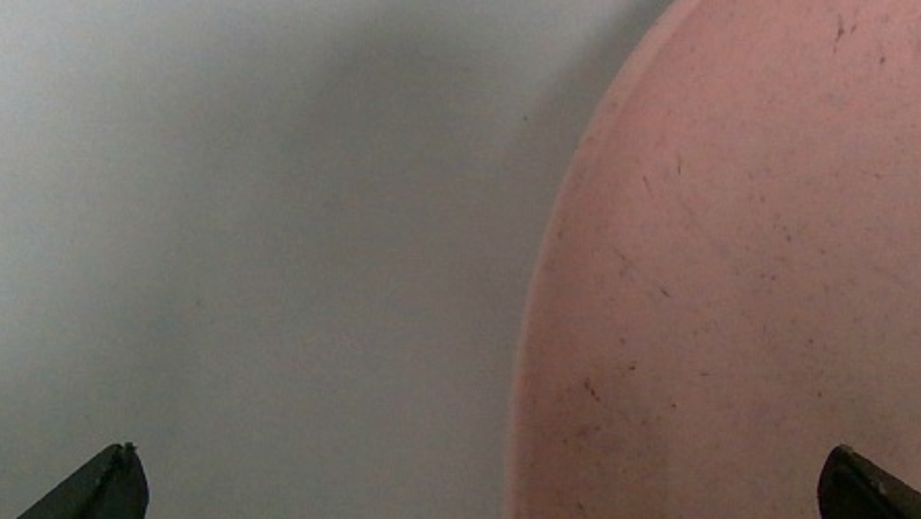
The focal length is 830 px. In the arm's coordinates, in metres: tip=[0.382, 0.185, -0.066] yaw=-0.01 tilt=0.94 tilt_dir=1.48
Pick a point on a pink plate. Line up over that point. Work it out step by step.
Pink plate: at (805, 351)
Going straight down, the gripper lands at: (432, 479)
Offset right in the picture: about 0.061 m
Offset up in the picture: about 0.023 m
Picture right, in the arm's axes = (cos(yaw), sin(yaw)) = (cos(-0.01), sin(-0.01)) = (1.000, -0.010)
Picture up, in the arm's axes = (-sin(yaw), cos(yaw)) = (0.010, 1.000)
Move = offset right * picture right + offset up * picture up = 0.061 * (1.000, -0.010) + 0.023 * (0.010, 1.000) = (0.061, 0.022) m
Target = tip + move = (0.382, 0.185) + (0.061, 0.022) = (0.443, 0.207) m
Length of the move = sqrt(0.061^2 + 0.022^2) = 0.065 m
Lined up before the move (within 0.02 m)? 0.065 >= 0.02, so no
